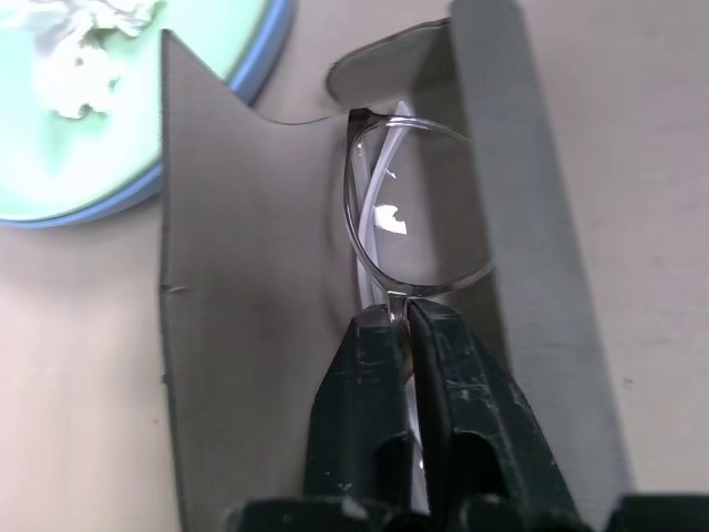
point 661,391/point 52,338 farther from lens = point 52,338
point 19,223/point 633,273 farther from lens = point 19,223
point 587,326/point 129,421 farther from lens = point 129,421
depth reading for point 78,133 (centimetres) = 18.0
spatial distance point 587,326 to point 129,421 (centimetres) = 15.7
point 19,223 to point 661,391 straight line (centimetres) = 22.5
